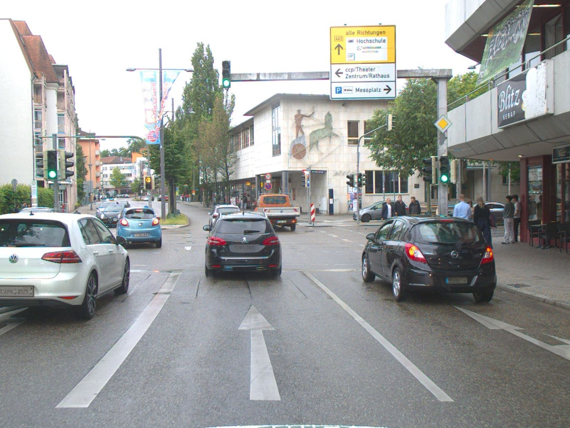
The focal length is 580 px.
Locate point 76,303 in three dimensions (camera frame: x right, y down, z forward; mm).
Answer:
(-2797, 1144, 7740)

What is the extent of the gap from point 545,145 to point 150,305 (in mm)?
11891

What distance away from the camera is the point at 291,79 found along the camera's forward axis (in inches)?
729

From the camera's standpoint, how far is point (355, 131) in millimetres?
56834

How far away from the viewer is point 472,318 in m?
8.64

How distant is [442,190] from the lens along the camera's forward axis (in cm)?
5640

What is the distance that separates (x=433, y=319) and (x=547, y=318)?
169 centimetres

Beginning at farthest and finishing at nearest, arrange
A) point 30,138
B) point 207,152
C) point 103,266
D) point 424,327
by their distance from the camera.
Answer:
point 207,152 > point 30,138 > point 103,266 > point 424,327

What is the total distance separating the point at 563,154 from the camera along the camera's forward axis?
14.4 meters

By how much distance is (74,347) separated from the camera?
759cm

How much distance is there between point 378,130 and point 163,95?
15.1 meters

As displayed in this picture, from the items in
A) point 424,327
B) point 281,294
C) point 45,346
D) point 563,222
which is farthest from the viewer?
point 563,222

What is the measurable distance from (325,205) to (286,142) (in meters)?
6.32

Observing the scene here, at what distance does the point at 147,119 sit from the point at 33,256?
33517 millimetres

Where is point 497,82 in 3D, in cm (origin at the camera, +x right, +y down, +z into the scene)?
(584, -343, 1604)

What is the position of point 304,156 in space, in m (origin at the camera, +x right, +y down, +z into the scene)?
(1.74, -4.83, 50.70)

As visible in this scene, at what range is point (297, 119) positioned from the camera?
50379 mm

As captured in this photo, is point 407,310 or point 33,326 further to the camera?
point 407,310

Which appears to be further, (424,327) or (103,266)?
(103,266)

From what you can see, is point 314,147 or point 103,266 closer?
point 103,266

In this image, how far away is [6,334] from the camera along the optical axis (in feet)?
23.7

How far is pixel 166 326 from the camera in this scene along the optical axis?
7.81 metres

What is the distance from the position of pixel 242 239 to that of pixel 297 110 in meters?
39.1
